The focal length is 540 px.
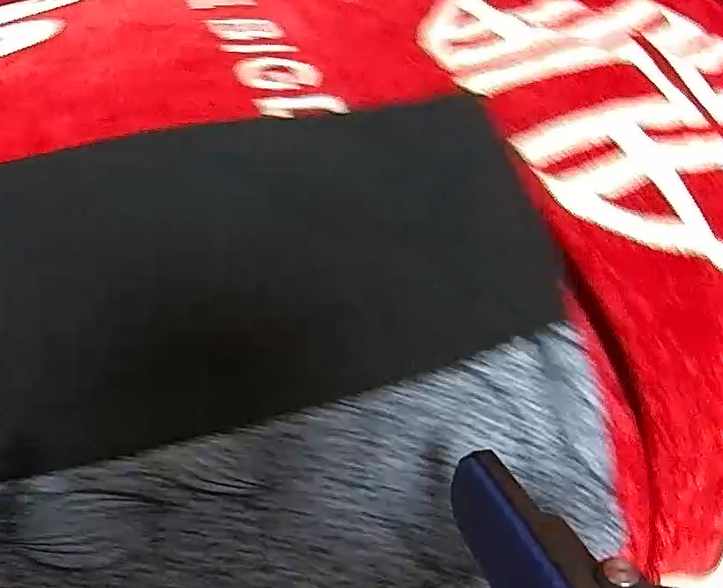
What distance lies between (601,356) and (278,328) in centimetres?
13.6

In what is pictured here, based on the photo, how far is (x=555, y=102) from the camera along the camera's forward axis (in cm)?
27.1

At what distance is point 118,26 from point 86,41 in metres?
0.022

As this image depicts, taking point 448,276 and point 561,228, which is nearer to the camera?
point 448,276

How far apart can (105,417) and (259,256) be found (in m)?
0.056

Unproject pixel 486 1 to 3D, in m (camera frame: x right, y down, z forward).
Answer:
(0.097, -0.197, 0.331)

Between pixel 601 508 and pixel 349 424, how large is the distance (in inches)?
2.99

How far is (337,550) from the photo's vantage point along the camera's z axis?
121 mm

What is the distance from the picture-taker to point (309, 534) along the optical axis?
0.120m

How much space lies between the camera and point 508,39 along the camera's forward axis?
30.6 centimetres

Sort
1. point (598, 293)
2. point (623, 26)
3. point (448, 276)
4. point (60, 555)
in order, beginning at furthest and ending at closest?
point (623, 26)
point (598, 293)
point (448, 276)
point (60, 555)

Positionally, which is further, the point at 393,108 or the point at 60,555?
the point at 393,108

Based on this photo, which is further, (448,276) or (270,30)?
(270,30)

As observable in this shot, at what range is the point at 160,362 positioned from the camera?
12.3 centimetres

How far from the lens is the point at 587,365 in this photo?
0.146 meters

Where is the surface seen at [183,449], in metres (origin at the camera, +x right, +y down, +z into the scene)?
(-0.040, 0.037, 0.118)

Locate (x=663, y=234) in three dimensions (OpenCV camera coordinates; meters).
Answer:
(0.142, -0.027, 0.222)

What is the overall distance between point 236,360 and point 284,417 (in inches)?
0.71

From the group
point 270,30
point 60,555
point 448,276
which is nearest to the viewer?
point 60,555

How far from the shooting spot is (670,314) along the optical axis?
0.204 meters

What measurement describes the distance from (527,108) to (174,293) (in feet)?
0.725

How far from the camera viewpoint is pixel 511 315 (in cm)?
14.8

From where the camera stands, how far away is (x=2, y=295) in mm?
119
